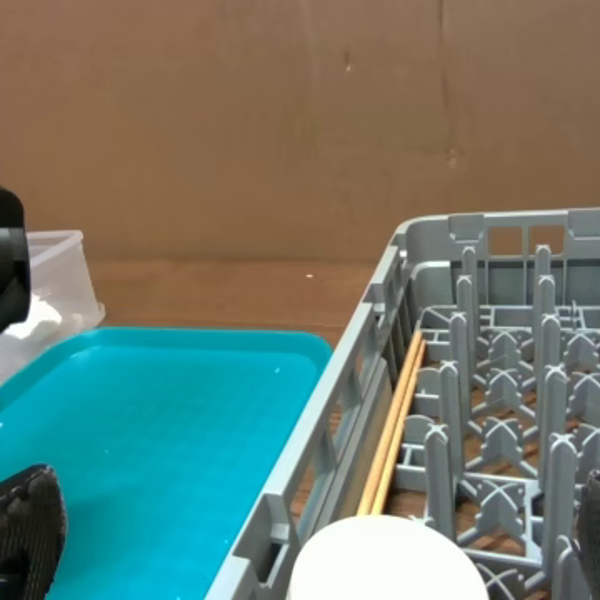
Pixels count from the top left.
the teal tray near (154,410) separation from fingertips - 0.381 metres.
